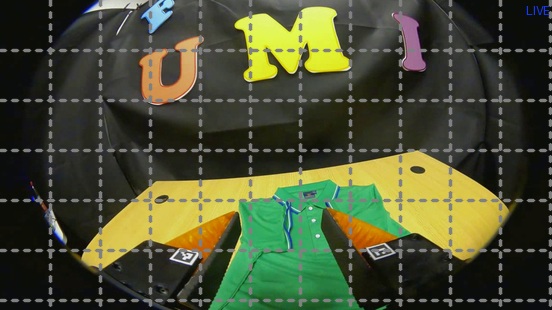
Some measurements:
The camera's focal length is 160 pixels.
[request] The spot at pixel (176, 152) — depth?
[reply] ~47.6 centimeters.
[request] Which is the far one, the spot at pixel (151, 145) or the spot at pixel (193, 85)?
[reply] The spot at pixel (151, 145).
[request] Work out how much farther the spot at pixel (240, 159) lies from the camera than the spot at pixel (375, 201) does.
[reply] ~20.3 centimeters.
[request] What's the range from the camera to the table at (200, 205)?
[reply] ~36.0 centimeters.
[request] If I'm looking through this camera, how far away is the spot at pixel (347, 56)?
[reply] ~33.2 centimeters.
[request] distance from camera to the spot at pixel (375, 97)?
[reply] ~39.3 centimeters.
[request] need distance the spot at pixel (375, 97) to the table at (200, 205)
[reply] ~63.5 centimeters.
